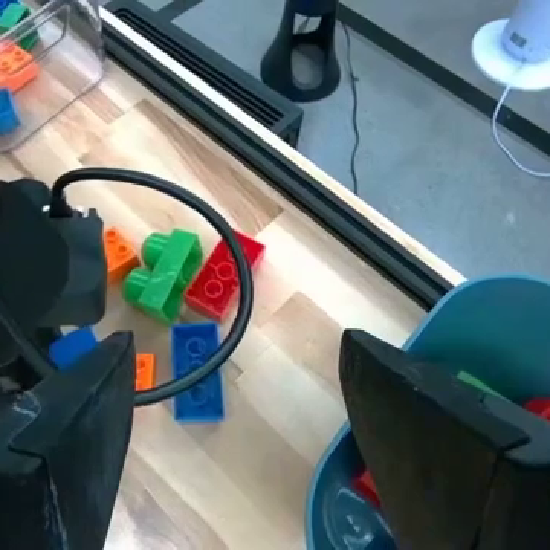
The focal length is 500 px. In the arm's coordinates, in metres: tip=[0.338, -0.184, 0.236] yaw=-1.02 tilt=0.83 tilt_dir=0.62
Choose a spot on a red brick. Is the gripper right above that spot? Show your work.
Red brick: pixel (220, 274)
Where the gripper would land: (248, 464)
Gap right in the picture ≈ -0.016 m
Gap up in the picture ≈ 0.127 m
Picture right, in the arm's axes = (cos(yaw), sin(yaw)) = (cos(-1.02), sin(-1.02)) = (0.523, -0.852)
Picture up, in the arm's axes = (-sin(yaw), cos(yaw)) = (0.852, 0.523)
Move = gap right * picture right + gap up * picture up = -0.016 * (0.523, -0.852) + 0.127 * (0.852, 0.523) = (0.100, 0.080) m
Target = tip + move = (0.338, -0.184) + (0.100, 0.080) = (0.438, -0.104) m
Distance to move = sqrt(0.100^2 + 0.080^2) = 0.128 m
Lined up (within 0.02 m)? 0.128 >= 0.02, so no
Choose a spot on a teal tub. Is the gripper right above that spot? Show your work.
Teal tub: pixel (480, 336)
Where the gripper would land: (248, 464)
Gap right in the picture ≈ 0.135 m
Gap up in the picture ≈ 0.061 m
Picture right, in the arm's axes = (cos(yaw), sin(yaw)) = (cos(-1.02), sin(-1.02)) = (0.523, -0.852)
Picture up, in the arm's axes = (-sin(yaw), cos(yaw)) = (0.852, 0.523)
Move = gap right * picture right + gap up * picture up = 0.135 * (0.523, -0.852) + 0.061 * (0.852, 0.523) = (0.123, -0.083) m
Target = tip + move = (0.338, -0.184) + (0.123, -0.083) = (0.461, -0.267) m
Distance to move = sqrt(0.123^2 + (-0.083)^2) = 0.148 m
Lined up (within 0.02 m)? 0.148 >= 0.02, so no
